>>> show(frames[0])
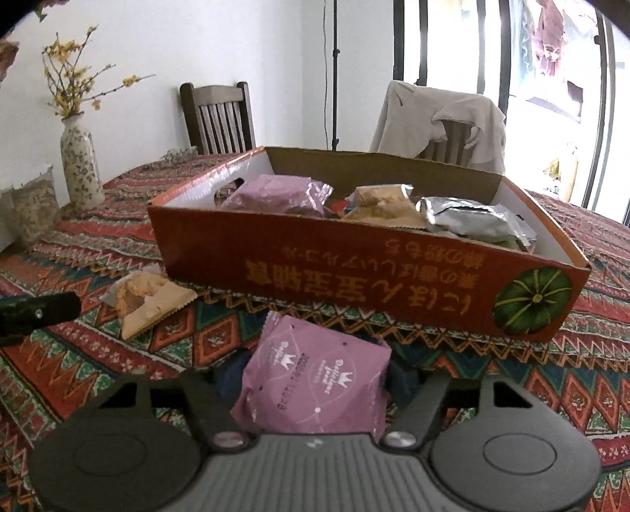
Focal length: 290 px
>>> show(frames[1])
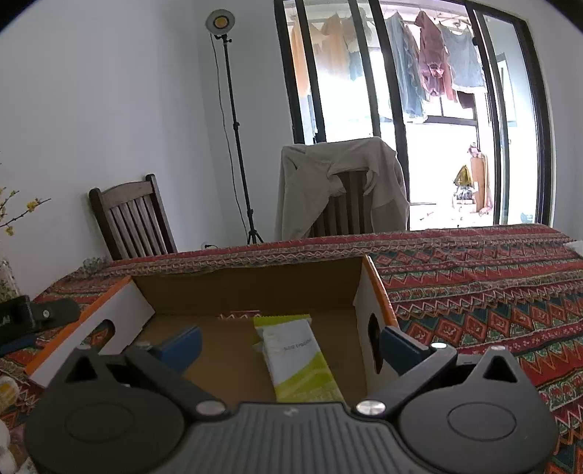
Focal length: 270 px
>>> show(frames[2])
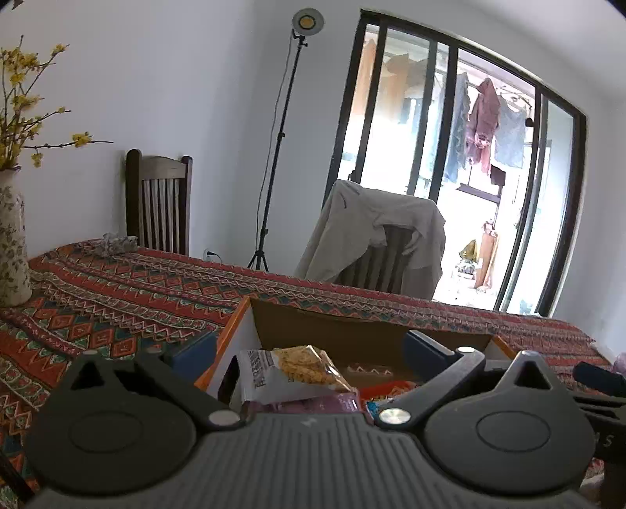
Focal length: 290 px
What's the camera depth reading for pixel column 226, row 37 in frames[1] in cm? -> 136.7 centimeters
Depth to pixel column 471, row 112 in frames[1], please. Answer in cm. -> 285.3 centimeters
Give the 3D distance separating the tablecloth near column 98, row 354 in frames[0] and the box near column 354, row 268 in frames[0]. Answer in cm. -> 19.0 centimeters
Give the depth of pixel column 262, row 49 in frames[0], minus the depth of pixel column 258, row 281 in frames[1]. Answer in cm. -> 72.4 centimeters
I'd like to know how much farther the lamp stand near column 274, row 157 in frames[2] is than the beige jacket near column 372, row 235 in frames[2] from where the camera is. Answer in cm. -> 45.6 centimeters
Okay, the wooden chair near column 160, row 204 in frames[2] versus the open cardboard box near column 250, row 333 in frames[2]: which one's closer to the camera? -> the open cardboard box
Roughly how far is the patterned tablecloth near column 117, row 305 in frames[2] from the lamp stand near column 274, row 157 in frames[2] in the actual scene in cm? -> 139.7 centimeters
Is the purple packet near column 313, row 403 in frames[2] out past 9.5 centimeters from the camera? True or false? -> true
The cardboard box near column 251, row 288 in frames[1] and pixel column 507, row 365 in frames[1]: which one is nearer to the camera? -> pixel column 507, row 365 in frames[1]
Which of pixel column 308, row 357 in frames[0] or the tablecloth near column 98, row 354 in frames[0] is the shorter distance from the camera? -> pixel column 308, row 357 in frames[0]
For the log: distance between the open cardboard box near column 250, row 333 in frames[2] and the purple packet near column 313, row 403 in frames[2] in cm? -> 14.0 centimeters
